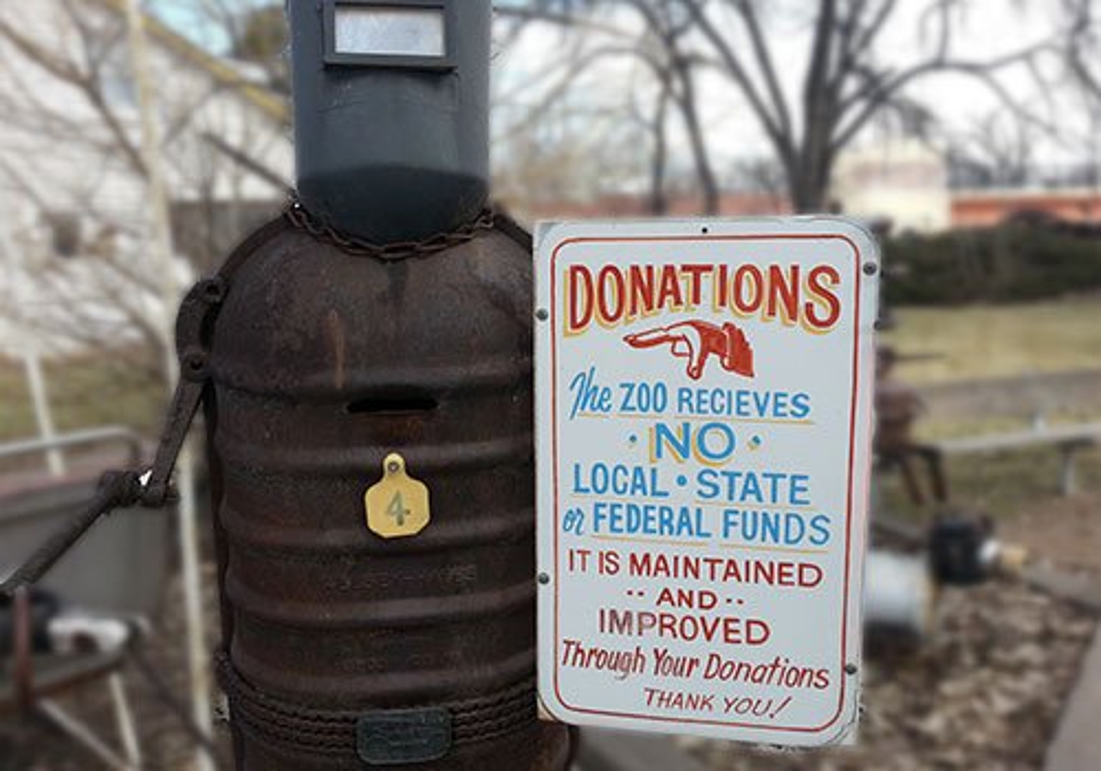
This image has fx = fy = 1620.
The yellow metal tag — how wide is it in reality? 0.05 m.
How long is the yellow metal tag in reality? 0.07 m.
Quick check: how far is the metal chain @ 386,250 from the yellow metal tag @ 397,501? 0.23 m.
